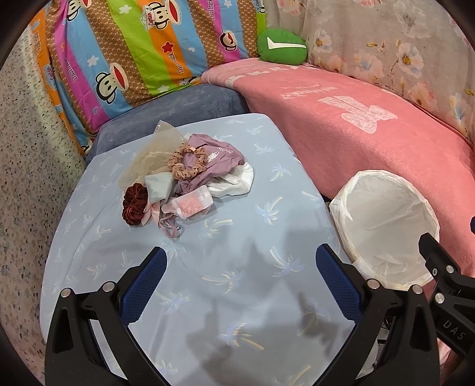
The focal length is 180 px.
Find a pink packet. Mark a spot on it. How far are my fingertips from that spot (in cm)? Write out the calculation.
Where the fingertips would meet: pixel (241, 241), depth ≈ 13.1 cm
Pink packet: pixel (191, 204), depth ≈ 27.7 cm
Ahead = object depth - fingertip depth = 27.7 - 13.1 = 14.6 cm
Right of the fingertips ≈ -7.8 cm
Down from the fingertips ≈ -1.9 cm
Total distance = √(ahead² + right² + down²) = √(14.6² + (-7.8)² + (-1.9)²) = 16.7 cm
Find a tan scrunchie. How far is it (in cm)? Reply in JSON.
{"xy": [187, 160], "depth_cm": 31.0}
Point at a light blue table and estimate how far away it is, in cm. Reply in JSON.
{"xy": [237, 297], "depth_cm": 20.6}
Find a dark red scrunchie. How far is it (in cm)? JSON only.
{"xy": [135, 204], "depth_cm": 27.0}
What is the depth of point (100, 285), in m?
0.214
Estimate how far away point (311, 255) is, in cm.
23.2
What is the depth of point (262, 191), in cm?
32.1
